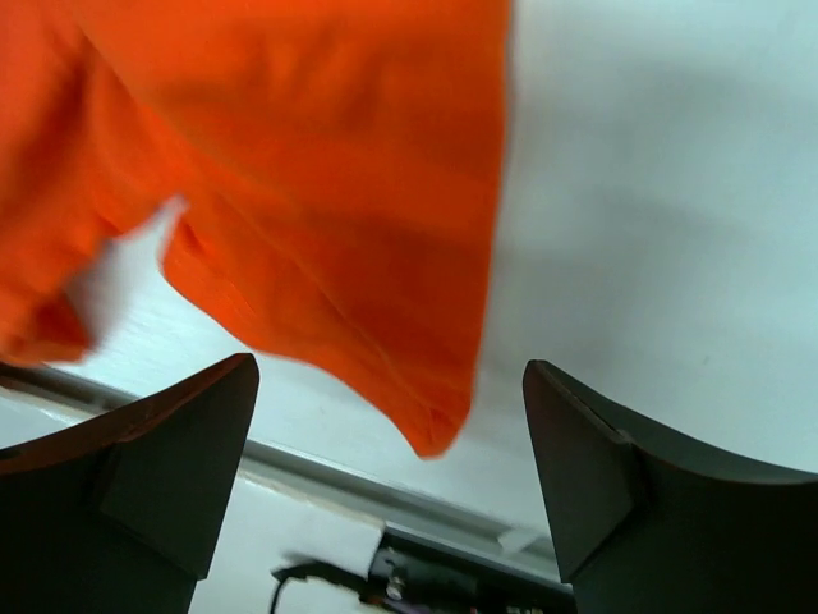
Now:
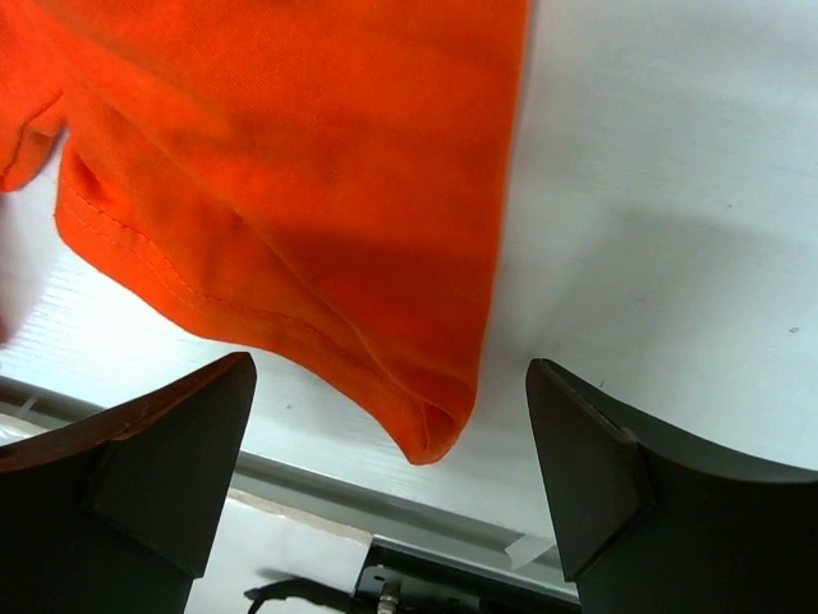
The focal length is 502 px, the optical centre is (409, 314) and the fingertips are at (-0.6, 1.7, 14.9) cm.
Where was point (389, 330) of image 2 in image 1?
[406, 352]
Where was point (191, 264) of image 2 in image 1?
[259, 299]
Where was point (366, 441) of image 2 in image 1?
[381, 440]
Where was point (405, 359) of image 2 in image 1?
[415, 372]
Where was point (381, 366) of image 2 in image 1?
[397, 377]
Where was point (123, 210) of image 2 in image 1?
[215, 262]
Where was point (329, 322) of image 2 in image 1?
[358, 342]
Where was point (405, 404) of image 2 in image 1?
[415, 409]
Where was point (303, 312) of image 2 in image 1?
[339, 334]
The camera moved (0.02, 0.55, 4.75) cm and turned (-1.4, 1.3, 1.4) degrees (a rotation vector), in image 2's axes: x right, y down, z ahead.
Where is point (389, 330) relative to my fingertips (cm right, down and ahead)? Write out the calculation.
In image 1: (406, 352)
Lens distortion: small
Without the rotation = (406, 352) rotated by (1.4, -1.3, -1.4) degrees = (395, 340)
Disparity in y = 340 - 330 = 10 px
Pixels from centre = 340 - 314 = 26 px
Depth = (focal length × move down - pixels from centre × move ahead) / disparity = (502 × 0.55 - 26 × 4.75) / 10 = (276.1 - 123.5) / 10 = 152.6 / 10 = 15.3 cm
Right of the camera = (x - centre x) × depth / focal length = (389 - 409) × 15.3 / 502 = -0.6 cm
Down from the camera = (y - centre y) × depth / focal length = (330 - 314) × 15.3 / 502 = 0.5 cm
Offset = (right, down, depth) - fingertips = (-0.6, 0.5, 15.3) - (-0.6, 1.7, 14.9) = (0.0, -1.2, 0.4) cm
Between the fingers? maybe
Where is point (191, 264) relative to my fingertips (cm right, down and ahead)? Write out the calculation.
In image 1: (259, 299)
Lens distortion: small
Without the rotation = (259, 299) rotated by (1.4, -1.3, -1.4) degrees = (246, 290)
Disparity in x = 246 - 191 = 55 px
Pixels from centre = 246 - 409 = -163 px
Depth = (focal length × move right - pixels from centre × move ahead) / disparity = (502 × 0.02 - (-163) × 4.75) / 55 = (10.04 - (-774.25)) / 55 = 784.29 / 55 = 14.3 cm
Right of the camera = (x - centre x) × depth / focal length = (191 - 409) × 14.3 / 502 = -6.2 cm
Down from the camera = (y - centre y) × depth / focal length = (264 - 314) × 14.3 / 502 = -1.4 cm
Offset = (right, down, depth) - fingertips = (-6.2, -1.4, 14.3) - (-0.6, 1.7, 14.9) = (-5.6, -3.1, -0.6) cm
Between the fingers? no
